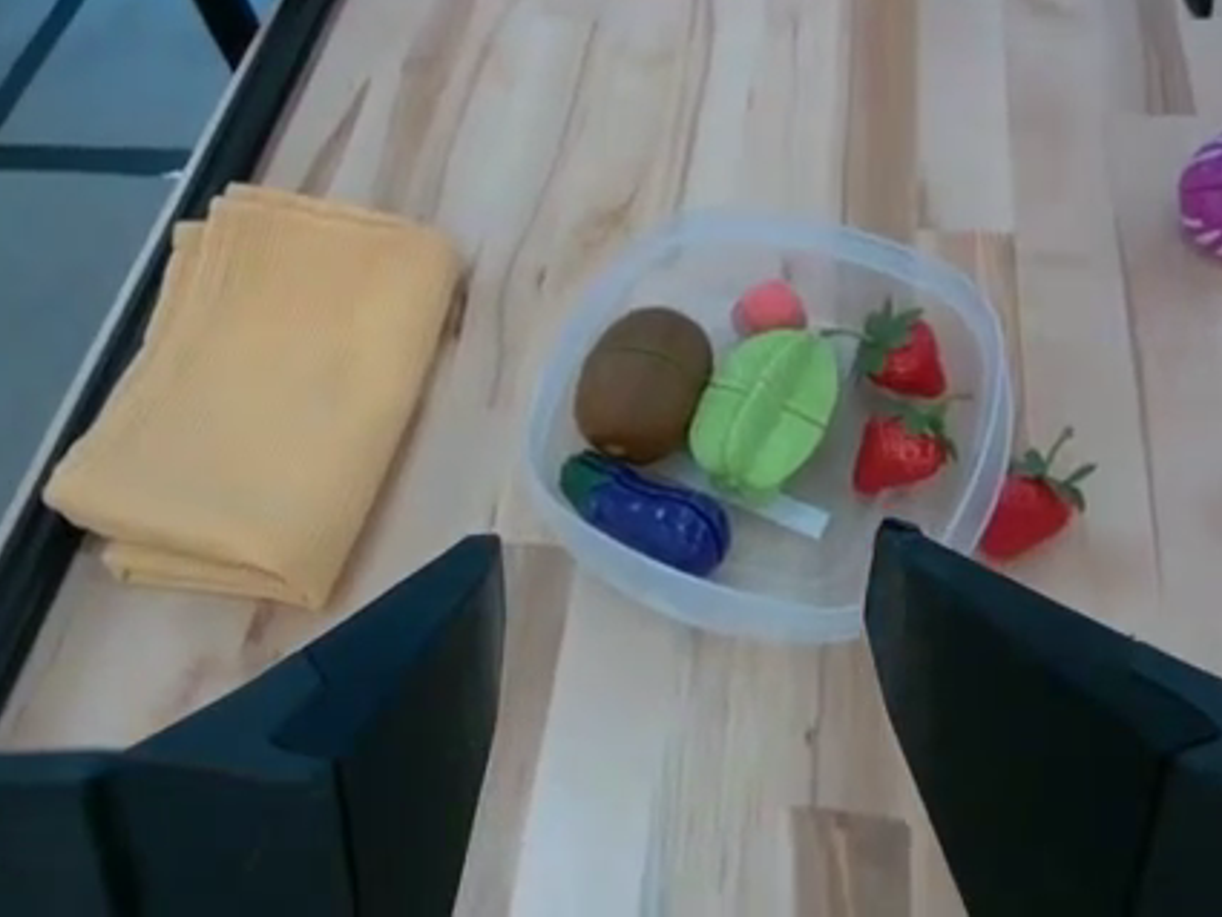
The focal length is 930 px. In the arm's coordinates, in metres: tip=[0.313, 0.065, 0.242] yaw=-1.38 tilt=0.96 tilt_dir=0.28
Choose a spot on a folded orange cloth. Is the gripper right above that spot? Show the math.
Folded orange cloth: at (251, 386)
Where the gripper would land: (723, 885)
Error right in the image ≈ -0.191 m
Error up in the image ≈ 0.196 m
Image right, in the arm's axes = (cos(yaw), sin(yaw)) = (cos(-1.38), sin(-1.38)) = (0.190, -0.982)
Image up, in the arm's axes = (-sin(yaw), cos(yaw)) = (0.982, 0.190)
Move = error right × image right + error up × image up = -0.191 × (0.190, -0.982) + 0.196 × (0.982, 0.190) = (0.156, 0.225) m
New position = tip + move = (0.313, 0.065) + (0.156, 0.225) = (0.469, 0.290) m
Length of the move = √(0.156² + 0.225²) = 0.274 m
Lined up (within 0.02 m)? 0.274 ≥ 0.02, so no
